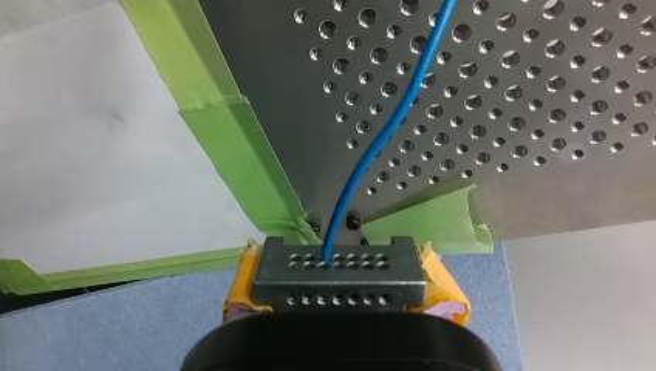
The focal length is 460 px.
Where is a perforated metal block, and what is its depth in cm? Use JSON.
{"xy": [370, 280], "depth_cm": 11.0}
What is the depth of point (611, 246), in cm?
39.8
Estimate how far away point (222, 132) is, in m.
0.284
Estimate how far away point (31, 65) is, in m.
0.266
